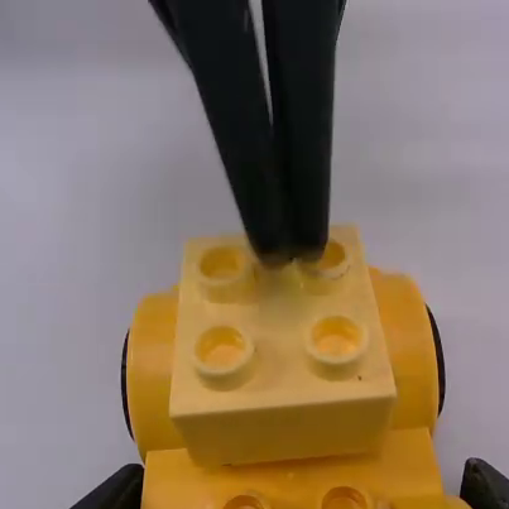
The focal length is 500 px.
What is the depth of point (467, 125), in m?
0.180
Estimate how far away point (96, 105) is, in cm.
19.6
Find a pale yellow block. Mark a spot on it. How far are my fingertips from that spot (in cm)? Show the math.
Where the fingertips would meet: pixel (304, 490), depth ~ 9.5 cm
Pale yellow block: pixel (282, 373), depth ~ 7.1 cm
Forward = object depth - fingertip depth = 7.1 - 9.5 = -2.4 cm
Right of the fingertips ~ -0.3 cm
Down from the fingertips ~ -2.6 cm
Distance = sqrt(forward**2 + right**2 + down**2) = sqrt((-2.4)**2 + (-0.3)**2 + (-2.6)**2) = 3.6 cm
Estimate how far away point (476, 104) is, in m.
0.188
